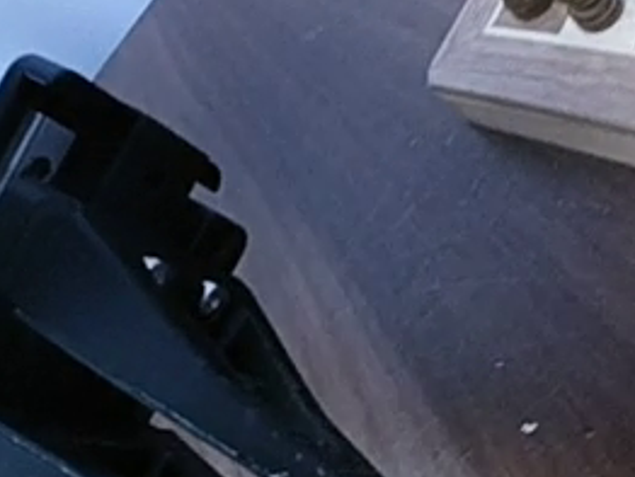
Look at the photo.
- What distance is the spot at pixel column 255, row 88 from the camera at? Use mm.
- 428 millimetres
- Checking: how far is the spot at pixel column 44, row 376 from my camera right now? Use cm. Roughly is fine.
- 14 centimetres
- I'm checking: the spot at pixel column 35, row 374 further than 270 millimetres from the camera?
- nope
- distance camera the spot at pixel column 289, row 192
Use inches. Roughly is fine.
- 14 inches
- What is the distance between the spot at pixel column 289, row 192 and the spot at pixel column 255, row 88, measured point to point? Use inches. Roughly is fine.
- 4 inches
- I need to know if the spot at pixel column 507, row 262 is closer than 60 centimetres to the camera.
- yep
